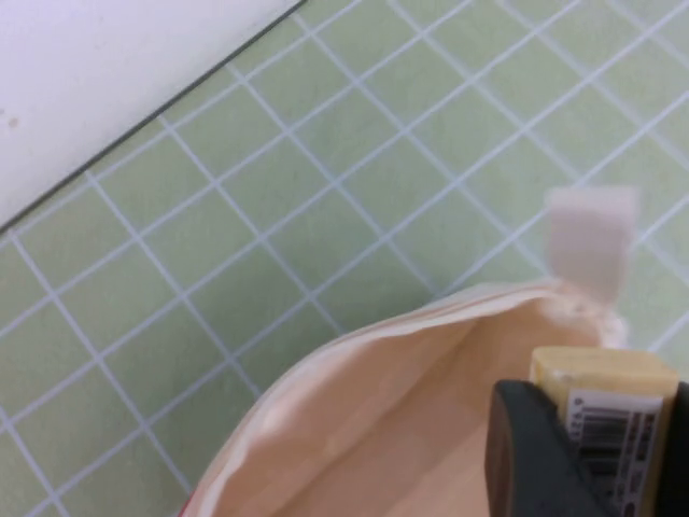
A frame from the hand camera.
the tan-yellow eraser at (603,377) z-depth	104 millimeters
Euclidean point (629,204)–the tan-yellow eraser at (603,377)	266 millimeters
3D distance between point (247,235) and point (67,483)	147 millimeters
point (250,108) observed depth	376 millimeters
point (580,83) range from camera	375 millimeters
depth order point (282,154) vs point (249,395) - farther	Point (282,154)
camera-to-point (67,483) distance	307 millimeters
